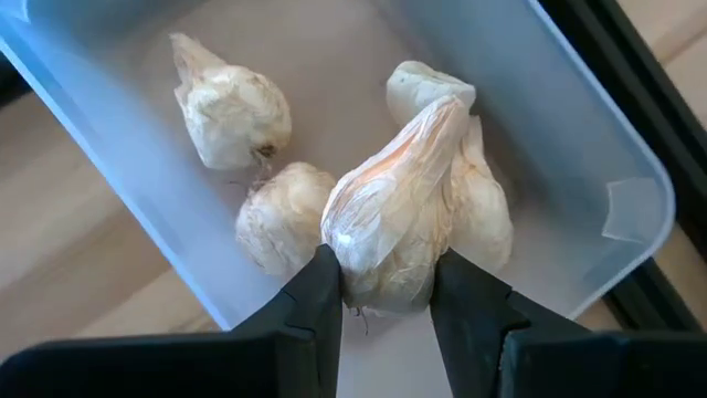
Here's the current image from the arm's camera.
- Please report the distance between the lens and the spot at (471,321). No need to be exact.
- The camera is 7 centimetres from the spot at (471,321).
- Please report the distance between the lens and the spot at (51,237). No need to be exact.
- The camera is 15 centimetres from the spot at (51,237).
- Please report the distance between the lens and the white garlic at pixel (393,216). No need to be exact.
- The camera is 9 centimetres from the white garlic at pixel (393,216).
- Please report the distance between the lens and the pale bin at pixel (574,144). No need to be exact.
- The camera is 13 centimetres from the pale bin at pixel (574,144).
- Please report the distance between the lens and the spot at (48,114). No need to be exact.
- The camera is 15 centimetres from the spot at (48,114).
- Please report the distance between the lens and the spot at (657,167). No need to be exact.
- The camera is 10 centimetres from the spot at (657,167).
